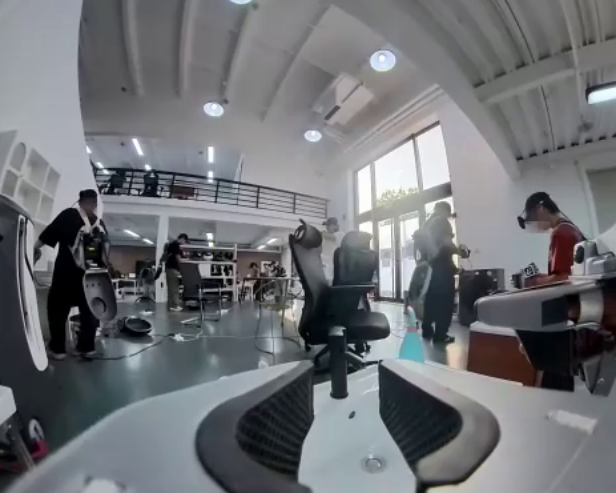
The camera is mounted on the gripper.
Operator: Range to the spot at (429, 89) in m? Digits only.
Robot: 3.43
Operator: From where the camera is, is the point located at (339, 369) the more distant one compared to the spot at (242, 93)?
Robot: No
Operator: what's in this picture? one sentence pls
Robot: A wide-angle view of a bright, high-ceilinged workspace with a mezzanine, office chairs, and several people standing around wearing gear on their backs or heads.
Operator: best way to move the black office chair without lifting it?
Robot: Hold the backrest and push gently.
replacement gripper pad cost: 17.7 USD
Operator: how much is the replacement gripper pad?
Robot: The replacement gripper pad costs 17.7 USD.
